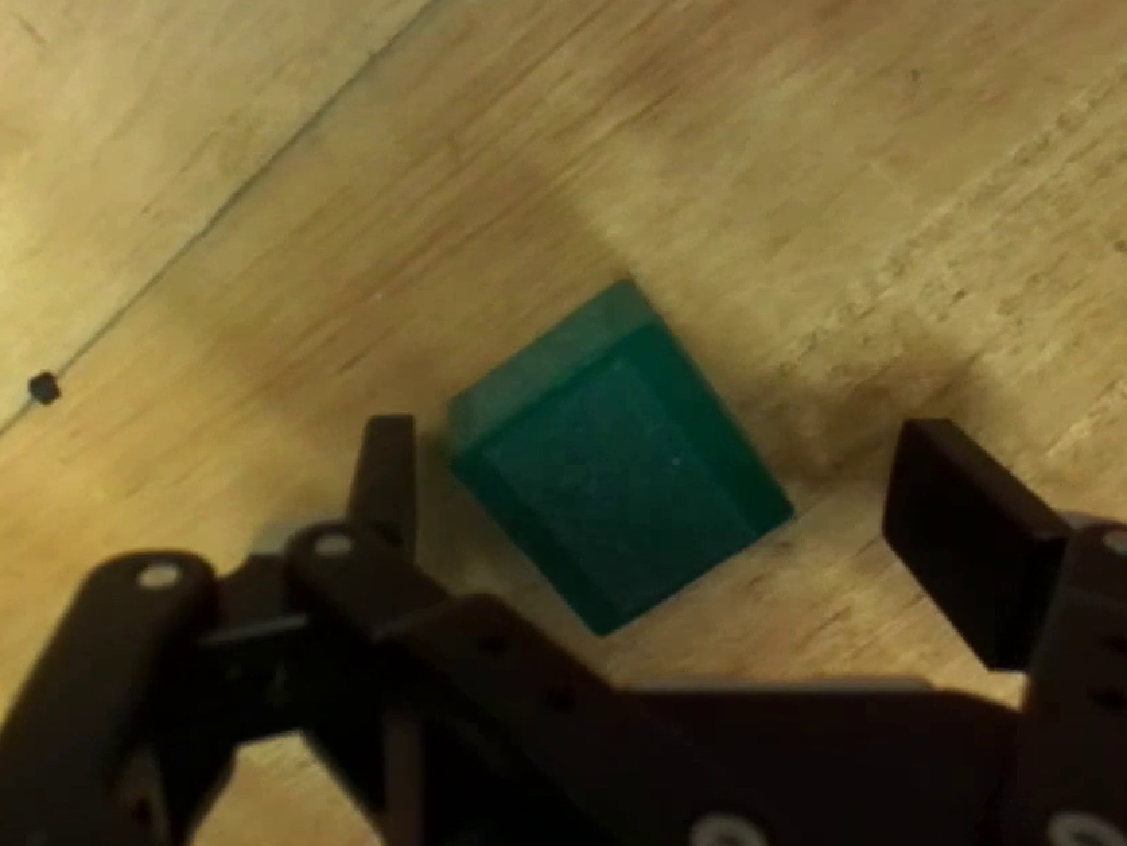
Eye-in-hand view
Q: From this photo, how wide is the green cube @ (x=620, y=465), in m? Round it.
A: 0.04 m.
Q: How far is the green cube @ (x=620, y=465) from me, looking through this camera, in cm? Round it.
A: 15 cm.
